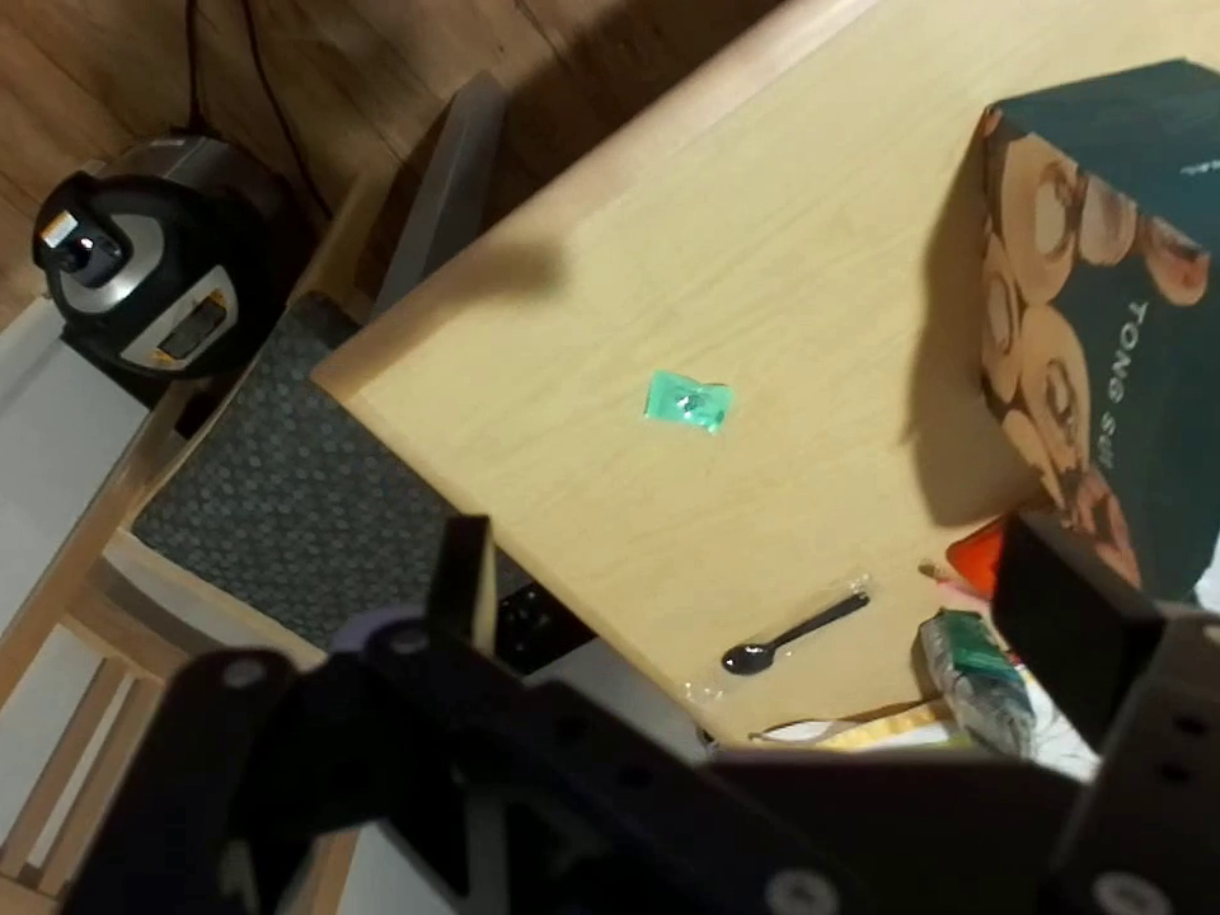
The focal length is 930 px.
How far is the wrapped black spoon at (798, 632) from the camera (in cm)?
78.6
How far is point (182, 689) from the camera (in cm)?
10.5
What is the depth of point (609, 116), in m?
1.30
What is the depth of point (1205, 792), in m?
0.08
